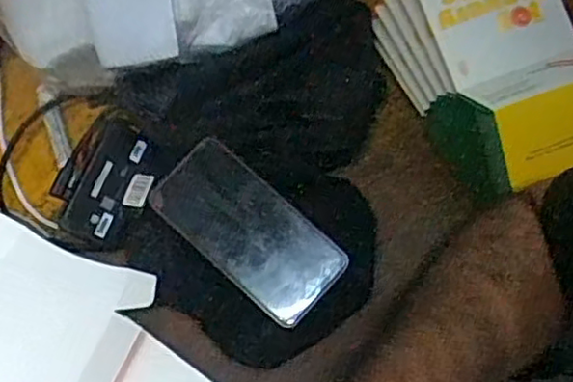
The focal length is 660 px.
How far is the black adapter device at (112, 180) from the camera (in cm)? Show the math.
Edge pixels: (139, 131), (67, 233)
True size across the line of sight ≈ 10.5 cm
Size in pixels = √((139 − 67)² + (233 − 131)²) = 125 px
Depth = focal length × true size ÷ size in pixels = 660 × 10.5 ÷ 125 = 55.4 cm
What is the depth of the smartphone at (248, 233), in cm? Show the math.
Edge pixels: (174, 167), (321, 298)
True size across the line of sight ≈ 16.2 cm
Size in pixels = √((321 − 174)² + (298 − 167)²) = 197 px
Depth = focal length × true size ÷ size in pixels = 660 × 16.2 ÷ 197 = 54.3 cm
